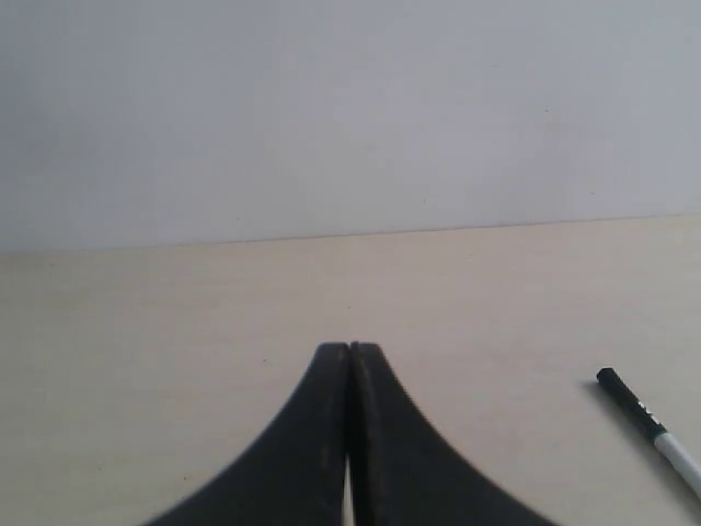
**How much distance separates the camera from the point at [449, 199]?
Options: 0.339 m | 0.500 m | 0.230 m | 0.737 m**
0.737 m

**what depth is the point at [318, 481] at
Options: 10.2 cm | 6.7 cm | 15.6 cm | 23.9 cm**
6.7 cm

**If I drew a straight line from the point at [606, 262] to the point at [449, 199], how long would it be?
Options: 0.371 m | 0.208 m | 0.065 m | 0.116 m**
0.208 m

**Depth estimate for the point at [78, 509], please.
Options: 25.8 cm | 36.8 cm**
36.8 cm

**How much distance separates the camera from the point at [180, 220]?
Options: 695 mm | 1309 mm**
695 mm

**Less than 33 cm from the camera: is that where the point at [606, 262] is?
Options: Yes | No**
No

